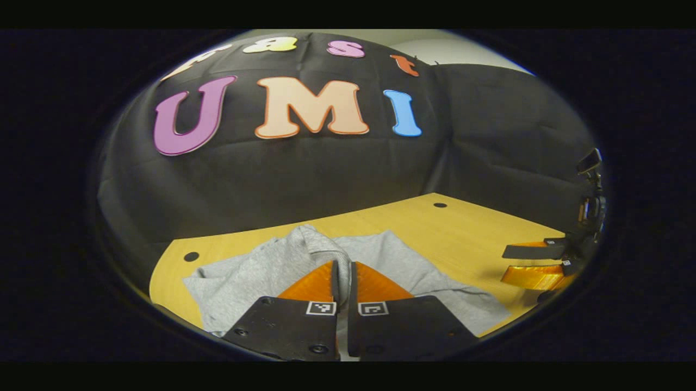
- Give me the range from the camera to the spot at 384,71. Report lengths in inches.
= 19.8
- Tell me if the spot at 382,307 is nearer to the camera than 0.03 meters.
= No.
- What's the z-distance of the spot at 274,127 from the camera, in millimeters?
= 395
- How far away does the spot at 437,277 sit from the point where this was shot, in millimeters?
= 254
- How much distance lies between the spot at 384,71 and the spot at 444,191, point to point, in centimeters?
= 75.6
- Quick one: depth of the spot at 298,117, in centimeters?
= 42.2
